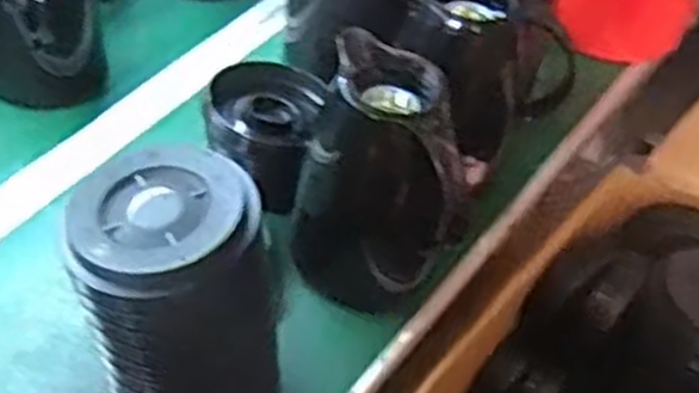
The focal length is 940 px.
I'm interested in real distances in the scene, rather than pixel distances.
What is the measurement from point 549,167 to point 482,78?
178 millimetres

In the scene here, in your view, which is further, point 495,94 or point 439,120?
point 495,94

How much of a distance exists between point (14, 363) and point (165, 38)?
497 mm

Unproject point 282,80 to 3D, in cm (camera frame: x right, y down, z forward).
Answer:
(-6.4, -10.9, 87.5)

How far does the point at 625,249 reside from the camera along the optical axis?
3.048 feet

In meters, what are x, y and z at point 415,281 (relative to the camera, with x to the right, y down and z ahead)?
(0.057, 0.073, 0.819)

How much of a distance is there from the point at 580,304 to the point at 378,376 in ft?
0.874

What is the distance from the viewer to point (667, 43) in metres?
1.043

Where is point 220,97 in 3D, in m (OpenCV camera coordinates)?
(-0.120, -0.091, 0.856)

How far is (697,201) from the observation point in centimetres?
98.7

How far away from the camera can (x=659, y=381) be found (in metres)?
0.893

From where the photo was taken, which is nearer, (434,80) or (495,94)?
(434,80)

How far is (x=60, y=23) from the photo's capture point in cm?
90.0

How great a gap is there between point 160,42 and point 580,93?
19.14 inches

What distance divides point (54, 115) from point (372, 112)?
0.394 m

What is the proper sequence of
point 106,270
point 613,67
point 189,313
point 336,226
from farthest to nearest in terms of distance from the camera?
point 613,67 > point 336,226 > point 189,313 > point 106,270

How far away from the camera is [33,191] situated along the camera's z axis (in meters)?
0.840

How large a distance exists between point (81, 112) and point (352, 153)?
0.357 metres

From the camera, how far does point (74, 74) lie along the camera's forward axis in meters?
0.913

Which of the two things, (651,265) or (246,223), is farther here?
(651,265)

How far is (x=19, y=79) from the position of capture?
0.906 meters

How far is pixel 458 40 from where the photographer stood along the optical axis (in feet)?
2.552

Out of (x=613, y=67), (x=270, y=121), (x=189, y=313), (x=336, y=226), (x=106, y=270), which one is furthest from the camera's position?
(x=613, y=67)
